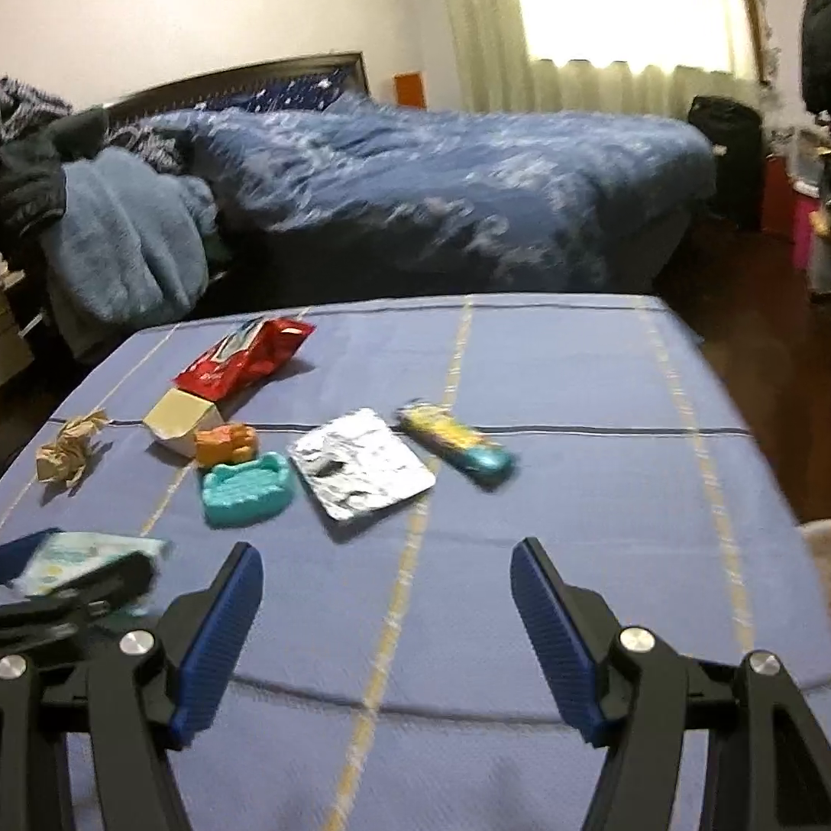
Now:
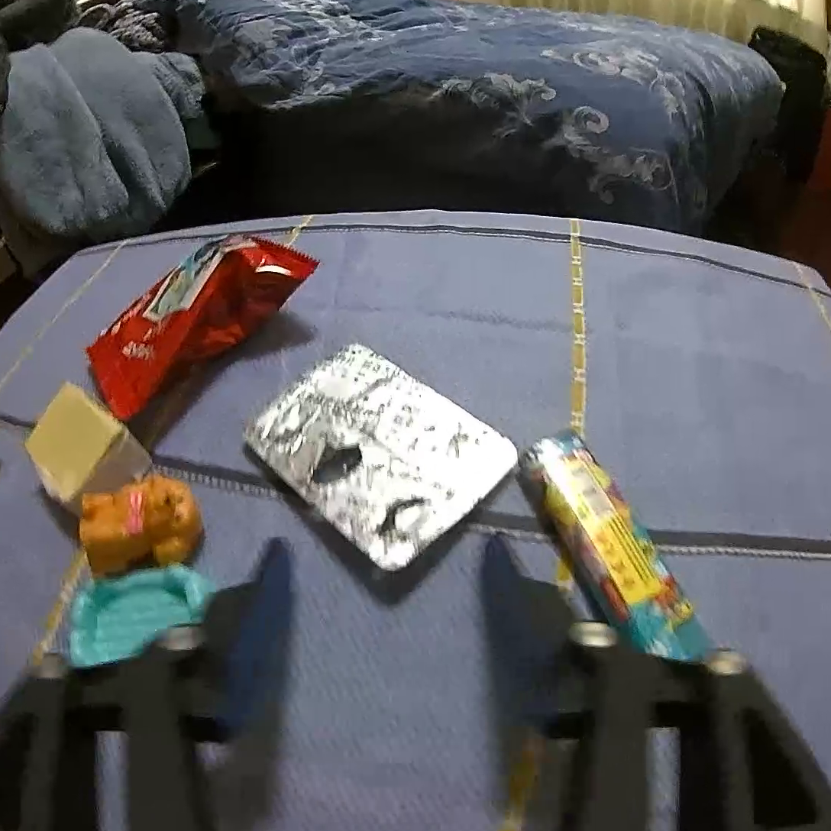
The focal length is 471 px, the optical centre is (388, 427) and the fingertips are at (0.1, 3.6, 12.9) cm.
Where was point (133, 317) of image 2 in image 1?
[204, 361]
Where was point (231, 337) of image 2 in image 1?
[268, 369]
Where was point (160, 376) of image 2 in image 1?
[228, 387]
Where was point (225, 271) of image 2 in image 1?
[265, 331]
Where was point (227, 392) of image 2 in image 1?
[267, 395]
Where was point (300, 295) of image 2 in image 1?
[306, 346]
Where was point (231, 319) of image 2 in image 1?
[268, 359]
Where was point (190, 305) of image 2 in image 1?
[247, 349]
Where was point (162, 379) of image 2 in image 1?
[229, 389]
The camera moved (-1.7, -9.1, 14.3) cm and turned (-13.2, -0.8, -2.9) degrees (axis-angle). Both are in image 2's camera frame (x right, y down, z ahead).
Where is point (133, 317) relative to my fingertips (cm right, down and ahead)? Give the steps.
Match in image 1: (204, 361)
Lens distortion: too large to triangulate
Estimated depth: about 20.5 cm
Right of the camera: about -12.7 cm
Down from the camera: about -5.5 cm
Offset = (right, down, depth) - fingertips = (-12.7, -5.5, 20.5) - (0.1, 3.6, 12.9) = (-12.8, -9.1, 7.6) cm
Between the fingers? no
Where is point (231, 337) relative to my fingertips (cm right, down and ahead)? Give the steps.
Match in image 1: (268, 369)
Lens distortion: small
Without the rotation = (268, 369) rotated by (13.2, 0.8, 2.9) degrees = (274, 248)
Disparity in y = 248 - 337 = -89 px
Pixels from centre = 248 - 427 = -179 px
Depth = (focal length * move down - pixels from centre * move ahead) / disparity = (471 * (-9.1) - (-179) * 14.3) / (-89) = (-4286.1 - (-2559.7)) / (-89) = -1726.4 / (-89) = 19.4 cm
Right of the camera: about -6.8 cm
Down from the camera: about -3.9 cm
Offset = (right, down, depth) - fingertips = (-6.8, -3.9, 19.4) - (0.1, 3.6, 12.9) = (-6.9, -7.5, 6.5) cm
Between the fingers? no
